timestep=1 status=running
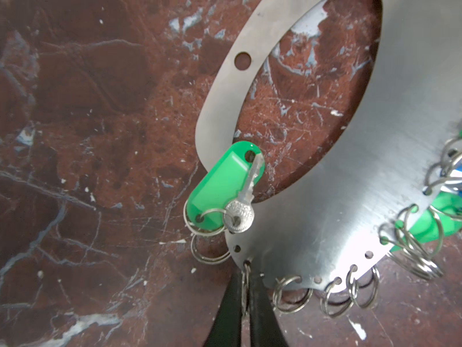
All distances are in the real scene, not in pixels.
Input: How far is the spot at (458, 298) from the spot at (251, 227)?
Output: 11.5 centimetres
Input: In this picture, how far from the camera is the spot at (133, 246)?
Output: 12.0 centimetres
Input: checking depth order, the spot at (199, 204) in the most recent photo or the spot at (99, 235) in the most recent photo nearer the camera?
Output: the spot at (199, 204) in the most recent photo
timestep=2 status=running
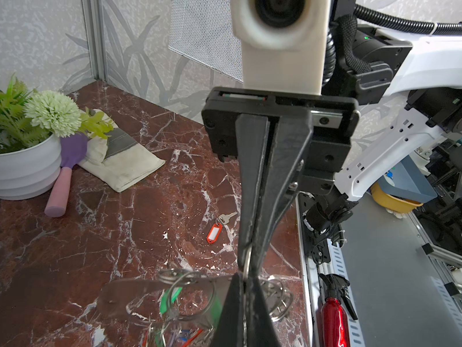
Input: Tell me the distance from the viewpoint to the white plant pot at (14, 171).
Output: 30.9 centimetres
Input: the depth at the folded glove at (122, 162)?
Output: 47.4 centimetres
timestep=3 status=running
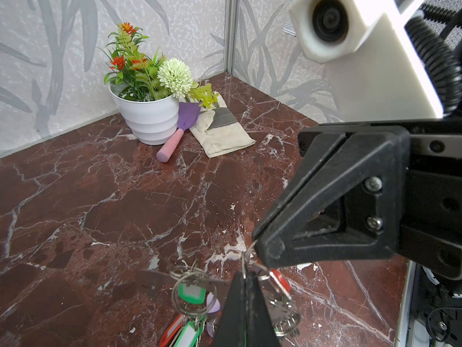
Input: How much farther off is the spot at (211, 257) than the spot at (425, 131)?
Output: 23.0 centimetres
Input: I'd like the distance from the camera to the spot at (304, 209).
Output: 8.9 centimetres
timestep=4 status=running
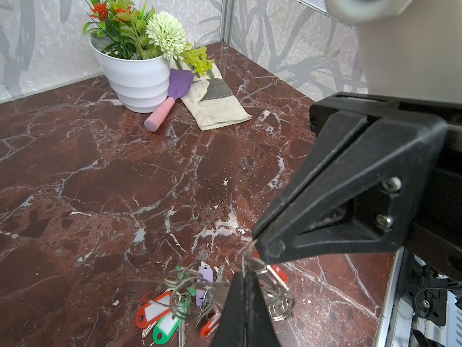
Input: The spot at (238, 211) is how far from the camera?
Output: 33.7 centimetres
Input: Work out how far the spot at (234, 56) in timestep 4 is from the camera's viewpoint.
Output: 65.1 centimetres
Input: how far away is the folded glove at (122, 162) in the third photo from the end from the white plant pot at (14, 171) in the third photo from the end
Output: 17.8 centimetres
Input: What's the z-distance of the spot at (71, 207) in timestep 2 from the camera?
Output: 38.1 centimetres
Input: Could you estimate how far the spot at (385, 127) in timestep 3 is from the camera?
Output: 9.5 centimetres
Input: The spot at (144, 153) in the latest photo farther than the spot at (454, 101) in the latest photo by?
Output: 30.0 centimetres
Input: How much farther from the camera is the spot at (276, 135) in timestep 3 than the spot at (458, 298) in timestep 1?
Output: 44.1 centimetres
